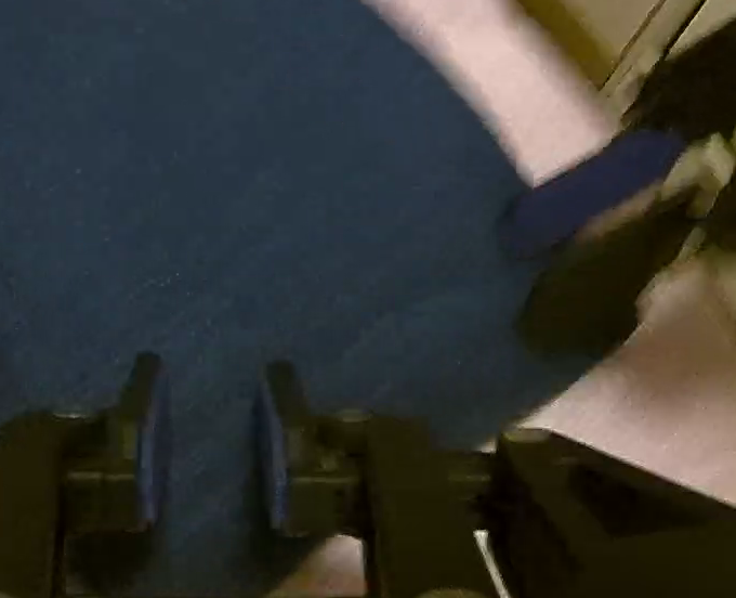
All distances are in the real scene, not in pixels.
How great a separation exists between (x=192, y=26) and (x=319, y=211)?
81 millimetres

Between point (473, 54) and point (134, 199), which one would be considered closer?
point (134, 199)

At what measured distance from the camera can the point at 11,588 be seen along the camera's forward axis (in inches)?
2.56

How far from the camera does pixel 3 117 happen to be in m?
0.216

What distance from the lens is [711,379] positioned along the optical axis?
28.6 cm

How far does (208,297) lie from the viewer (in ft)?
0.716

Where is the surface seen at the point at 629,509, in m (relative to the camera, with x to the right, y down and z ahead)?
(0.030, 0.024, 0.085)

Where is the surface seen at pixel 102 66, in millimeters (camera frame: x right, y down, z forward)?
(-84, -74, 238)

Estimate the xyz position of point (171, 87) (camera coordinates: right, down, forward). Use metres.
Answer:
(-0.062, -0.068, 0.246)

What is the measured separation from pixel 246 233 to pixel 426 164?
74 mm

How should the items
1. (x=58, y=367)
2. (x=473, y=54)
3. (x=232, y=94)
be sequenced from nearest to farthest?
(x=58, y=367)
(x=232, y=94)
(x=473, y=54)

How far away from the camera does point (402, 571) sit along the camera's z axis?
0.073 meters

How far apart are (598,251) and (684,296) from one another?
0.262 feet

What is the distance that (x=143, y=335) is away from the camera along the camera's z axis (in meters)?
0.205

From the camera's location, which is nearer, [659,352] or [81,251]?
[81,251]

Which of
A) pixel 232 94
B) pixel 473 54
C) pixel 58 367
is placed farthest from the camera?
pixel 473 54

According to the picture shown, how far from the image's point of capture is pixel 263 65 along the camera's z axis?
10.48 inches

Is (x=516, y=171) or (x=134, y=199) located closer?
(x=134, y=199)

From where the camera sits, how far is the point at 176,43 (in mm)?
254

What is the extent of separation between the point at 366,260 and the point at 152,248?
66mm

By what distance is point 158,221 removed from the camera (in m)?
0.223

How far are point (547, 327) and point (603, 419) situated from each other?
1.49 inches

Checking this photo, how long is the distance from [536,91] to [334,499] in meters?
0.271
